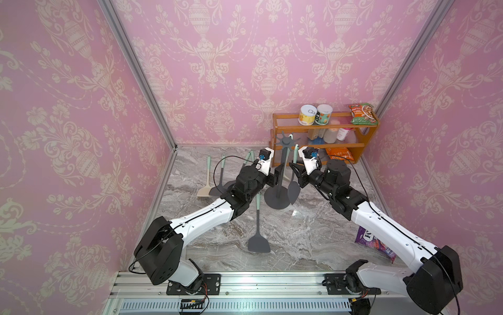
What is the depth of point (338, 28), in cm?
76.7
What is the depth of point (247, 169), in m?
0.607
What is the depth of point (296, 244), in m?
0.851
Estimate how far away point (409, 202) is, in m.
0.867
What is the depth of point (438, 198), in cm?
73.7
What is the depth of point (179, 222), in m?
0.472
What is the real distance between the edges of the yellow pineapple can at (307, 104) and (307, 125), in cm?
9.8
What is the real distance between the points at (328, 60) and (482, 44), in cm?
46.7
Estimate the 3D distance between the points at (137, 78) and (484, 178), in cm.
134.3
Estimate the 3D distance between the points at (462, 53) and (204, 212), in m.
0.978
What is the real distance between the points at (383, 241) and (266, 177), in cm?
37.8
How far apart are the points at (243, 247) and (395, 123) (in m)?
0.935
